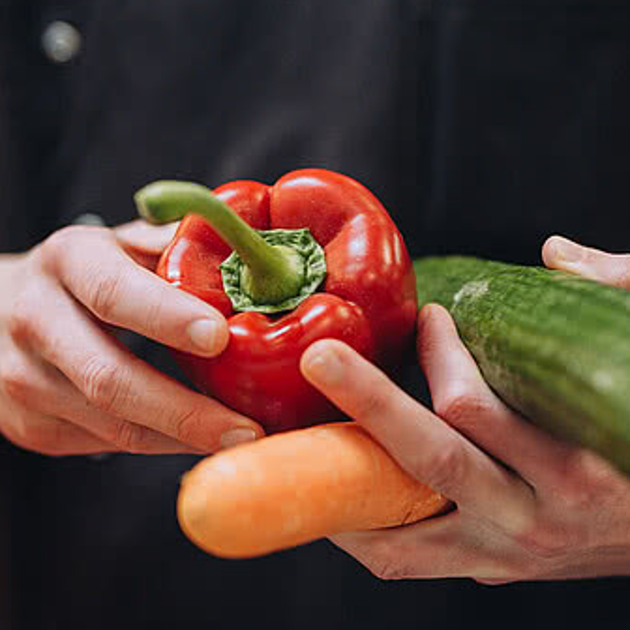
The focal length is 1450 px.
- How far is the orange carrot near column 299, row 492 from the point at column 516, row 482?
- Approx. 0.079 m
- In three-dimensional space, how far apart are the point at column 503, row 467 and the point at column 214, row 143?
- Approx. 0.265 m
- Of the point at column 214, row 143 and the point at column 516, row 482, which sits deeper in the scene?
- The point at column 214, row 143
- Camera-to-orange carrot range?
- Approx. 0.454 m
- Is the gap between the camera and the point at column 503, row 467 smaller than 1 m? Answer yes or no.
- Yes
